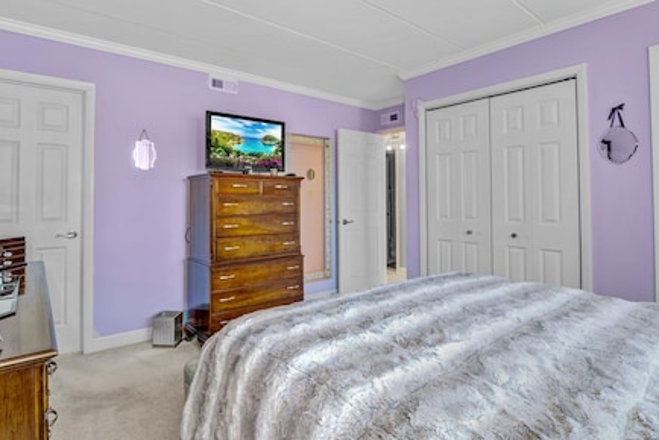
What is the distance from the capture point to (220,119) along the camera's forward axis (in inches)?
141

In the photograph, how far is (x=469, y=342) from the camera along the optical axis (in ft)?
4.47

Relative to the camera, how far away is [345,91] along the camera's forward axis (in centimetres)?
468

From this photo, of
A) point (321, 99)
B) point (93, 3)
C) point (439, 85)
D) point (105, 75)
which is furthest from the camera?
point (321, 99)

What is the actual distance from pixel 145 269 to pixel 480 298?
2795 millimetres

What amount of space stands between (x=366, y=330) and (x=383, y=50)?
9.21ft

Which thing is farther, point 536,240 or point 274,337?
point 536,240

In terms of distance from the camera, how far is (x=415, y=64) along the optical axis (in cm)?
383

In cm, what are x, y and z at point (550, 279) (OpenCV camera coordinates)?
(174, 46, 319)

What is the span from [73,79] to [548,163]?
3.88m

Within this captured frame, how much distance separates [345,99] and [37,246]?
362 cm

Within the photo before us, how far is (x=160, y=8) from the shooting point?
2561mm

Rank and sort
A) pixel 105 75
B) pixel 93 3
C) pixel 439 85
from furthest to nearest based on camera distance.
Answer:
pixel 439 85, pixel 105 75, pixel 93 3

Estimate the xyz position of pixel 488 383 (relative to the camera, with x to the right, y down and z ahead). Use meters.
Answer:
(0.42, 0.42, 1.08)

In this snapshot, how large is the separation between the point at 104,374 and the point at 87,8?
258cm

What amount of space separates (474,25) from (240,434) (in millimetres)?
3136

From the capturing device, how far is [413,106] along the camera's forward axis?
404 centimetres

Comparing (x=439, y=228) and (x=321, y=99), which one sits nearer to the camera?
(x=439, y=228)

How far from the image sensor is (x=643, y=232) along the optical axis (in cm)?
276

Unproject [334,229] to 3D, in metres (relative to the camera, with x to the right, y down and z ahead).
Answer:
(0.06, 0.10, 4.93)

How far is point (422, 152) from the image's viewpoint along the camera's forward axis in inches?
155

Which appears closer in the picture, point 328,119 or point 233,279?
point 233,279

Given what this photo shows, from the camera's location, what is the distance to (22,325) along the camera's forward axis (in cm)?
119
